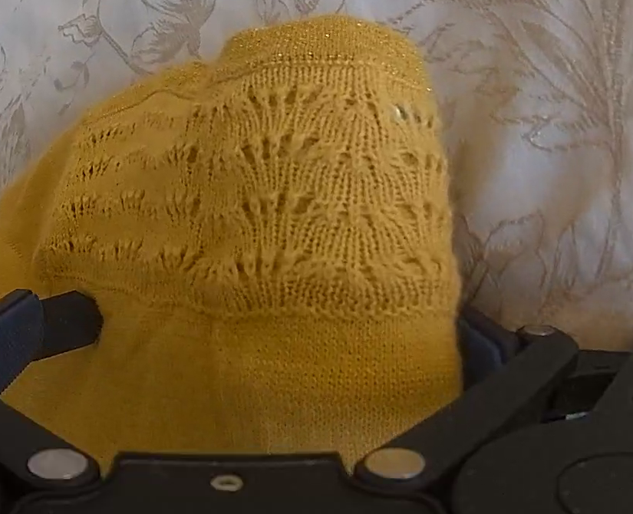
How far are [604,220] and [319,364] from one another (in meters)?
0.060

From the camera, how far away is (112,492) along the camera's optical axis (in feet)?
0.180

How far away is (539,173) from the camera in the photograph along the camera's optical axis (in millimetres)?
109

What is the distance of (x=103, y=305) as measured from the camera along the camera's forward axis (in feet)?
0.468

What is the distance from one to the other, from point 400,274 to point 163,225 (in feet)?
0.188

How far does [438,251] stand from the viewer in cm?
10.1

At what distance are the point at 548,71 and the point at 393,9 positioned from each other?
0.048 metres

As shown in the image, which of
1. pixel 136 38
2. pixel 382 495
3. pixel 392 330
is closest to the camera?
pixel 382 495

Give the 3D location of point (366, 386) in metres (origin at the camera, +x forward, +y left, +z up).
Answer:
(0.101, -0.009, -0.023)

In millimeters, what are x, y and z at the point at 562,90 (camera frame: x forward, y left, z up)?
(106, -52, 32)

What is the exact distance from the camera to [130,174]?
138 mm

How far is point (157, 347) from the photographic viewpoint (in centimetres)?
12.8

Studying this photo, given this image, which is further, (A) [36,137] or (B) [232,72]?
(A) [36,137]

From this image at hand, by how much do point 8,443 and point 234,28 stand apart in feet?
0.497

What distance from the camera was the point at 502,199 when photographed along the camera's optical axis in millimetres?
113

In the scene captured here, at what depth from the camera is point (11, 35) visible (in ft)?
0.994

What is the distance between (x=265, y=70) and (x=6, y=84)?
0.863 ft

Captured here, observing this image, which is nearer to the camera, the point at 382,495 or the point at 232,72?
the point at 382,495

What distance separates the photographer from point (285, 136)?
0.348 feet

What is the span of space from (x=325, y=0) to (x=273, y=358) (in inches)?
4.03

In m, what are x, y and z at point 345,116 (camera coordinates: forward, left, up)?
(0.103, -0.006, 0.026)

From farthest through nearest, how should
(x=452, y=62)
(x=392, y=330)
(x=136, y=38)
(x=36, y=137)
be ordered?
(x=36, y=137)
(x=136, y=38)
(x=452, y=62)
(x=392, y=330)

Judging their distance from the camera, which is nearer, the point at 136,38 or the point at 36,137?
the point at 136,38
